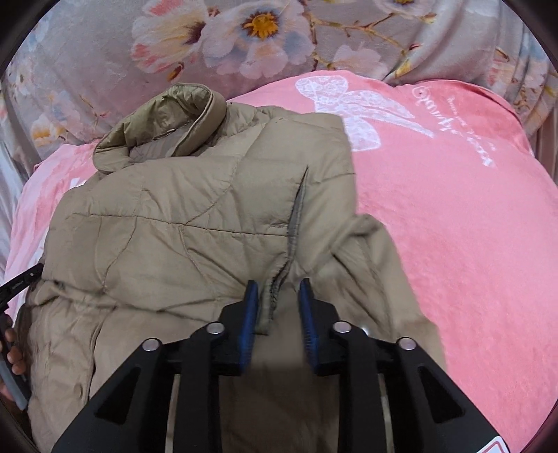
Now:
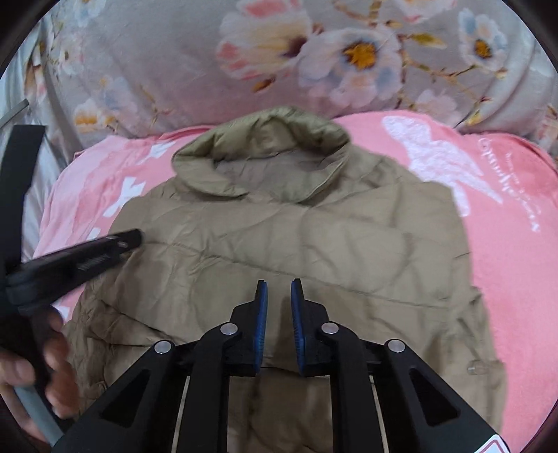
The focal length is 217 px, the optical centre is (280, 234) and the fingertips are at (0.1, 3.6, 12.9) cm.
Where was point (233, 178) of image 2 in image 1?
[141, 158]
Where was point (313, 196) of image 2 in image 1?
[184, 154]
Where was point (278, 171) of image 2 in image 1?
[170, 143]
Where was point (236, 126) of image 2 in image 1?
[138, 112]
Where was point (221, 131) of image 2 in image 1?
[129, 119]
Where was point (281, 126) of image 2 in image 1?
[174, 103]
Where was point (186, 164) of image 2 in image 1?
[102, 154]
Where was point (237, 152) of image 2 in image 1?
[143, 135]
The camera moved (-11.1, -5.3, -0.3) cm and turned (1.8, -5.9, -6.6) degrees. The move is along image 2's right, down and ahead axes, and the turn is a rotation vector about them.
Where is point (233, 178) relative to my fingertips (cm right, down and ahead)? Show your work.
Same point in image 1: (141, 158)
Lens distortion: too large to triangulate
Depth ≈ 30.7 cm
Right of the camera ≈ -6.8 cm
Down from the camera ≈ -8.2 cm
From the fingertips = (right, down, depth) - fingertips = (-6.8, -8.2, 30.7) - (0.1, 3.6, 12.9) = (-6.9, -11.8, 17.8) cm
Would the fingertips close on that exact spot? no
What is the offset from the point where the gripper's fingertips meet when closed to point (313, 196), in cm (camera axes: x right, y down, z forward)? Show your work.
Same point in image 1: (184, 154)
Lens distortion: too large to triangulate
Depth ≈ 24.2 cm
Right of the camera = (x - centre x) · depth / focal length = (313 - 280) · 24.2 / 217 = 3.7 cm
Down from the camera = (y - centre y) · depth / focal length = (196 - 234) · 24.2 / 217 = -4.2 cm
From the fingertips = (right, down, depth) - fingertips = (3.7, -4.2, 24.2) - (0.1, 3.6, 12.9) = (3.6, -7.8, 11.3) cm
Would the fingertips close on that exact spot? no
